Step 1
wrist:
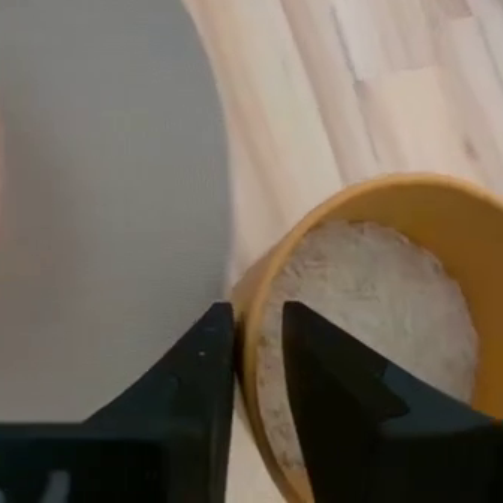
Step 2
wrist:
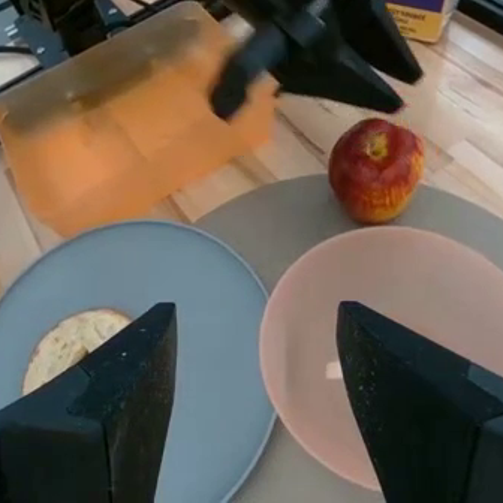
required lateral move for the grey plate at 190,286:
left
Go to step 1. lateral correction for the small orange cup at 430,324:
right
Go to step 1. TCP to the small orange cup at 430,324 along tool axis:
15 millimetres
